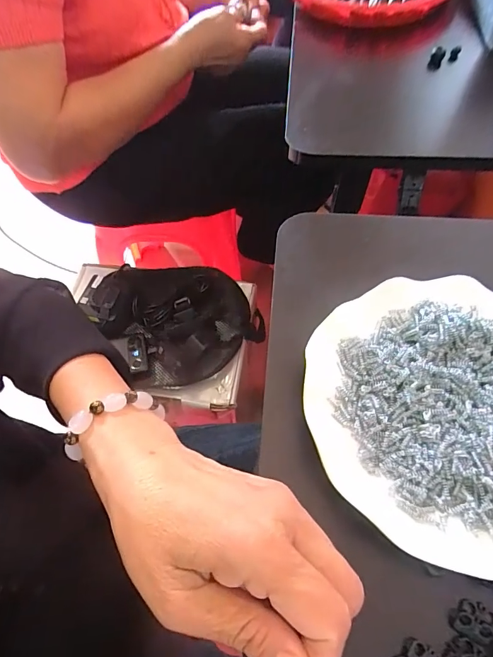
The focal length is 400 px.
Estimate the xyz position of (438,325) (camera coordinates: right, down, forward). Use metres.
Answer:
(0.126, 0.000, 0.270)

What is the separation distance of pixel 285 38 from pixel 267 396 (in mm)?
586

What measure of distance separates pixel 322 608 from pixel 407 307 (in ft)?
0.672

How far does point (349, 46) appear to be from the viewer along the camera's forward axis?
53.2 centimetres

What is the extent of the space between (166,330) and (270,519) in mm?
493

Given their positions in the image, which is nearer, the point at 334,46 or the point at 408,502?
the point at 408,502

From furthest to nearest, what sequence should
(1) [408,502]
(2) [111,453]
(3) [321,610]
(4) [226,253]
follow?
1. (4) [226,253]
2. (1) [408,502]
3. (2) [111,453]
4. (3) [321,610]

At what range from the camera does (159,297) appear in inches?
26.02

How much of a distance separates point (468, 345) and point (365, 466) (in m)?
0.107

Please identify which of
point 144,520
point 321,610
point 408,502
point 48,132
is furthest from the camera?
point 48,132

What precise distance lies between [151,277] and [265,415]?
1.503 feet

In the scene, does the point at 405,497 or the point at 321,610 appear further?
the point at 405,497

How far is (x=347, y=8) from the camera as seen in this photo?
53.7 centimetres

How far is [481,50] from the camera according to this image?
0.521m

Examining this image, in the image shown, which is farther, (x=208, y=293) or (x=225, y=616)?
(x=208, y=293)

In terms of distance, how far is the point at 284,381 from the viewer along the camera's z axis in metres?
0.292

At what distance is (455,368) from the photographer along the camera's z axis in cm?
25.8

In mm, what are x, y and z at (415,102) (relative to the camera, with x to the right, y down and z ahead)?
(201, -268, 507)

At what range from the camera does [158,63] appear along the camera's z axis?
0.566m

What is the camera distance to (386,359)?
265 millimetres

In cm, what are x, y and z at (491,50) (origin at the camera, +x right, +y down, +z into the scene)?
(29.0, -32.8, 51.1)

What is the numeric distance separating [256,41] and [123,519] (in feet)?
2.162

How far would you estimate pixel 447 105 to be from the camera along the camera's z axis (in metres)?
0.514
